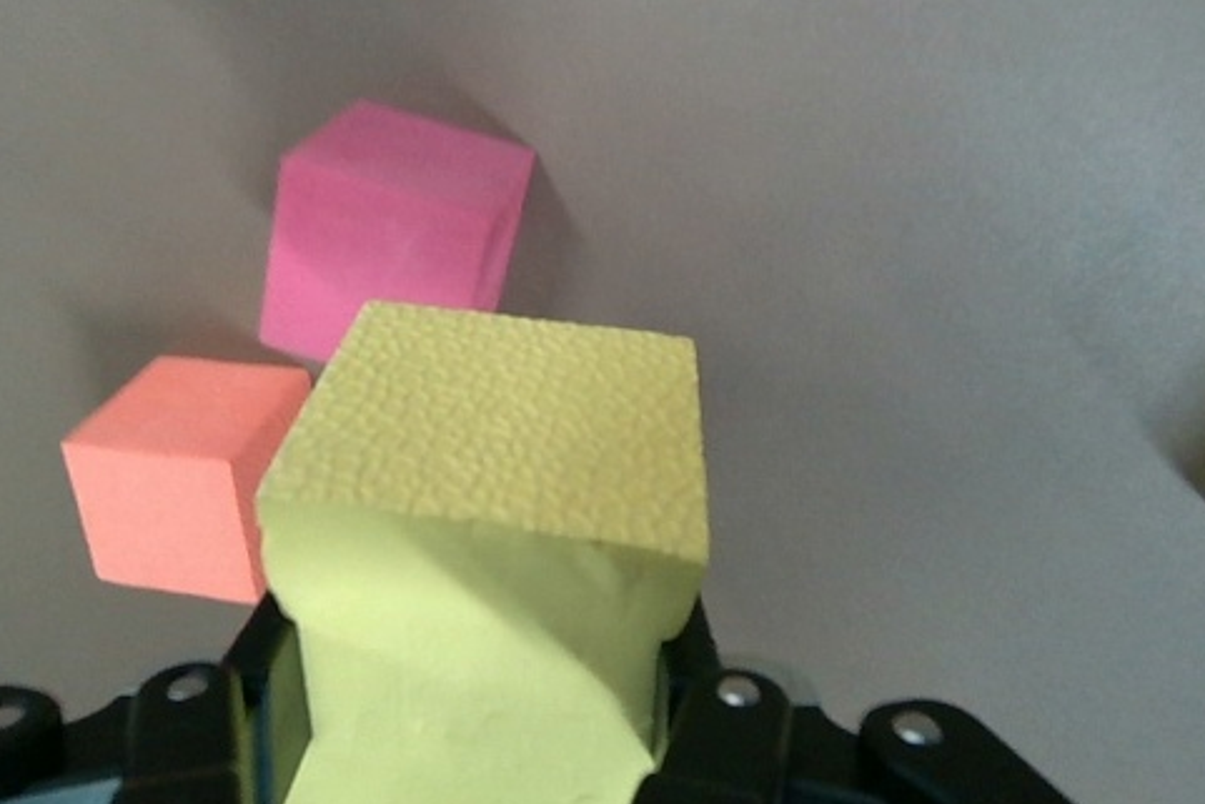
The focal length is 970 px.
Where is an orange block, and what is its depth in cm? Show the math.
Pixel: (171, 459)
Opposite edges: (159, 589), (195, 359)
Size in pixels = √((195 - 159)² + (589 - 359)²) = 233 px
Real size ≈ 8.2 cm
Distance from the camera = focal length × real size / size in pixels = 970 × 8.2 / 233 = 34.1 cm
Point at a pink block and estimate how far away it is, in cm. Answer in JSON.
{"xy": [399, 206], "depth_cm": 25.7}
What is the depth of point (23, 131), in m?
0.34
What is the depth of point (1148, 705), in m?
0.35
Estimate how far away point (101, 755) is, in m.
0.11
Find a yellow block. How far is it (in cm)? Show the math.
Pixel: (482, 502)
Opposite edges: (266, 559), (689, 608)
Size in pixels = √((689 - 266)² + (608 - 559)²) = 426 px
Real size ≈ 5.5 cm
Distance from the camera = focal length × real size / size in pixels = 970 × 5.5 / 426 = 12.5 cm
